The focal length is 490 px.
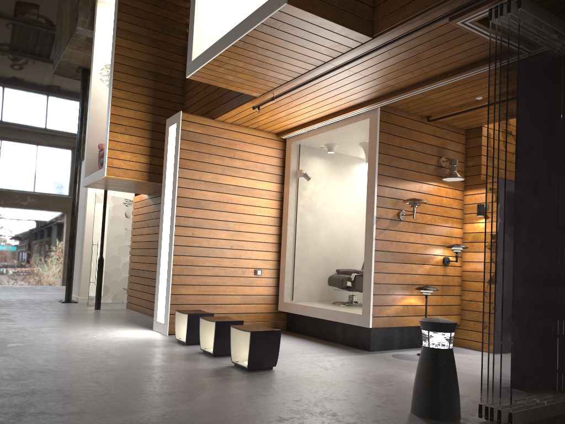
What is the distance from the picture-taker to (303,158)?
303 inches

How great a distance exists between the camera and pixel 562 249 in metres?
3.67

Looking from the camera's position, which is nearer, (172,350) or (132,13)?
(172,350)

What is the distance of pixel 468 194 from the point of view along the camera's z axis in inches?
270

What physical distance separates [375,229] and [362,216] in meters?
2.44

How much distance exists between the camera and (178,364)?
15.8 feet

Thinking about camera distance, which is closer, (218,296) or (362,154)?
(218,296)

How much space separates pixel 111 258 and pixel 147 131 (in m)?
3.75

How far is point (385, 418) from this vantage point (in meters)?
3.39

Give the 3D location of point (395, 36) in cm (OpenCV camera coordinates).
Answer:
(98, -174, 426)

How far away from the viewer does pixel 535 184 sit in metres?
3.48

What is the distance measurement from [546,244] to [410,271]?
2.78m

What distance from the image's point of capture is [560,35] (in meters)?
3.71

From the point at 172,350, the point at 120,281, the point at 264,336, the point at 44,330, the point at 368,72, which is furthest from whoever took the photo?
the point at 120,281

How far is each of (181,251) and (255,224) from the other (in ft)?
4.07

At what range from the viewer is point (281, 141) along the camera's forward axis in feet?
25.2

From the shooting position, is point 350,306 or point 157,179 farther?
point 157,179

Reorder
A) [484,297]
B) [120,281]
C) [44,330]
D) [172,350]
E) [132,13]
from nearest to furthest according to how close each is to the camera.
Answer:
[484,297]
[172,350]
[44,330]
[132,13]
[120,281]

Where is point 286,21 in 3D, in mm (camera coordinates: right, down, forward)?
(35, -1802, 4094)

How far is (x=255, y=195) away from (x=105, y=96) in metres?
3.63

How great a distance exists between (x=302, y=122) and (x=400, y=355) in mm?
3436

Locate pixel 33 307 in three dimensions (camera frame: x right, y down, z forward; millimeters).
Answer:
(-4647, 1333, 9136)

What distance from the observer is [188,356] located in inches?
206
